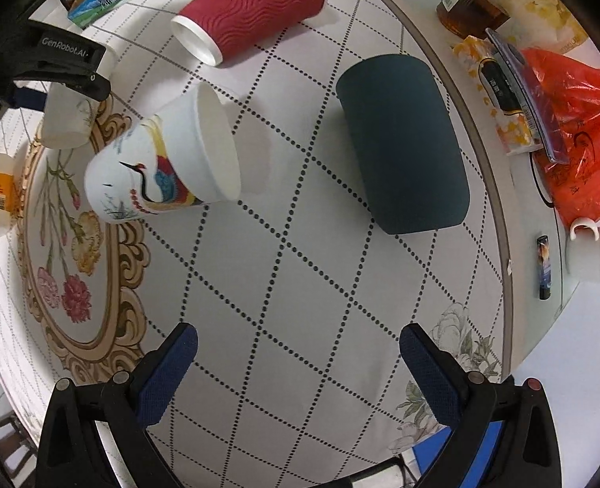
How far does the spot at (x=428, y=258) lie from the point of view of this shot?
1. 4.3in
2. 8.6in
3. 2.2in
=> 2
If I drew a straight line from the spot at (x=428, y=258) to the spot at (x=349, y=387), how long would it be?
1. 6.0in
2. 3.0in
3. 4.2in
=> 1
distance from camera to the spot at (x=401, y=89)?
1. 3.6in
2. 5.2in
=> 2
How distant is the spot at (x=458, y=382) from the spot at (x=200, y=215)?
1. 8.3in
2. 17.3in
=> 1
